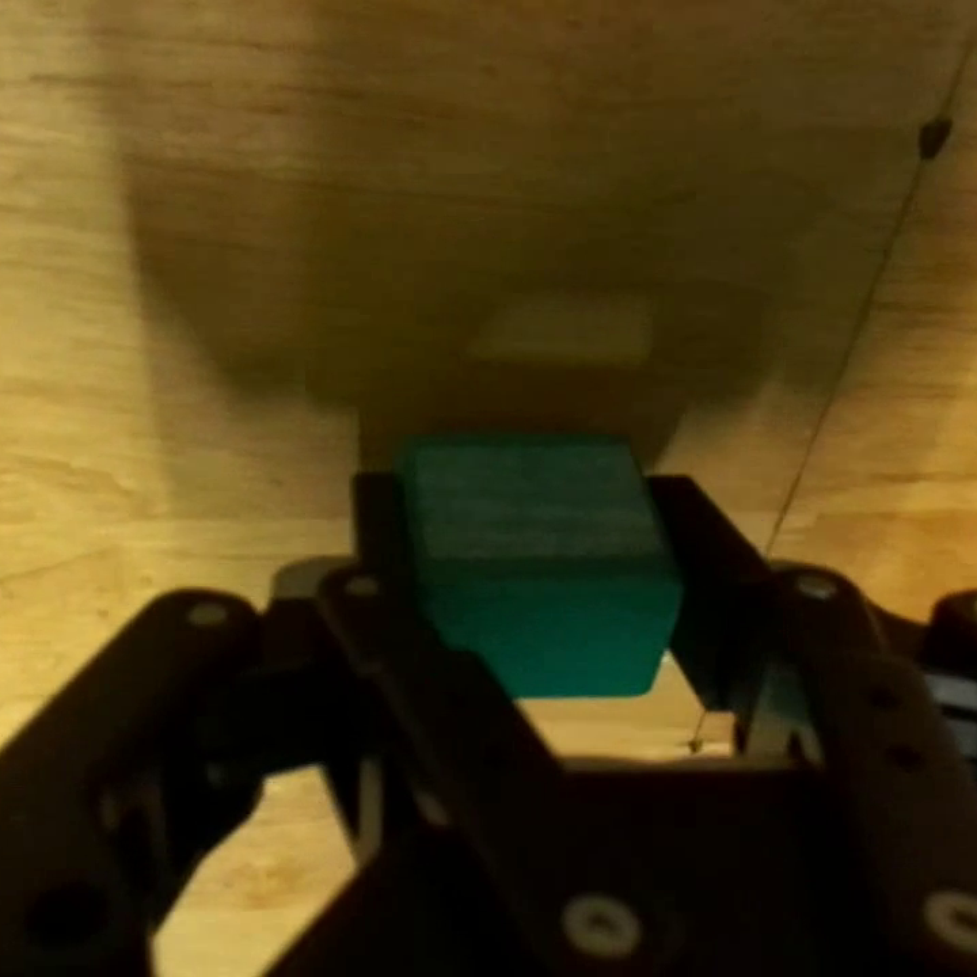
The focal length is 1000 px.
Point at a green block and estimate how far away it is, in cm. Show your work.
Pixel: (546, 565)
Endpoints: (412, 569), (676, 564)
Size in pixels = sqrt((676 - 412)^2 + (569 - 564)^2) = 264 px
Physical size ≈ 3.5 cm
Depth = focal length * physical size / size in pixels = 1000 * 3.5 / 264 = 13.3 cm
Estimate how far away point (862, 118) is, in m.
0.132
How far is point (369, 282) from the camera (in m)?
0.143
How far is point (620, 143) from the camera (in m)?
0.132
